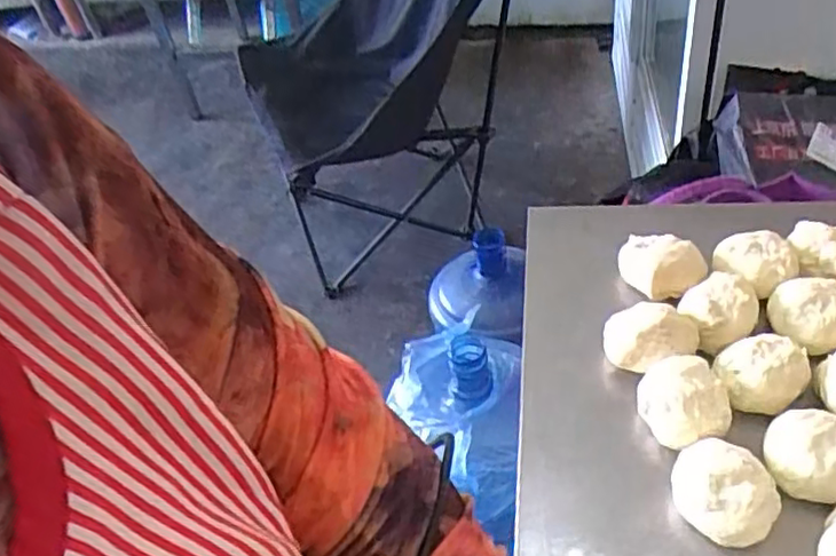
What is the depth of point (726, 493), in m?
0.487
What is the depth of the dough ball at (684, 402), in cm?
56.4
